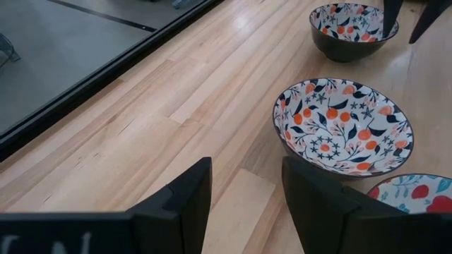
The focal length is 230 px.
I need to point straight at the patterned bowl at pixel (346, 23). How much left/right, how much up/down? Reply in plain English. Lining the jaws up with the patterned bowl at pixel (346, 23) requires a translation of 185 mm to the right and 92 mm up.
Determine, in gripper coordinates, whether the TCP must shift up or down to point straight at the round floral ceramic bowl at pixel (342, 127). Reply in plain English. To aim directly at the round floral ceramic bowl at pixel (342, 127), the end effector must shift, in its own frame, down.
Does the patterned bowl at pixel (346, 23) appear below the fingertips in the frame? No.
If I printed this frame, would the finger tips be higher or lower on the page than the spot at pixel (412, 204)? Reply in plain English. The finger tips are higher in the frame.
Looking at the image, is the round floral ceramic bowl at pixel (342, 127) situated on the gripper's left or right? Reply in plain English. In this image, the round floral ceramic bowl at pixel (342, 127) sits on the gripper's right.
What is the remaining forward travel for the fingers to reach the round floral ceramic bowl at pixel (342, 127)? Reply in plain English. The remaining forward travel before the fingers are even with the round floral ceramic bowl at pixel (342, 127) is 144 mm.
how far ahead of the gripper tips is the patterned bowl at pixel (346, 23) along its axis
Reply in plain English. Measured along the approach axis, the fingertips are short of the patterned bowl at pixel (346, 23) by 316 mm.
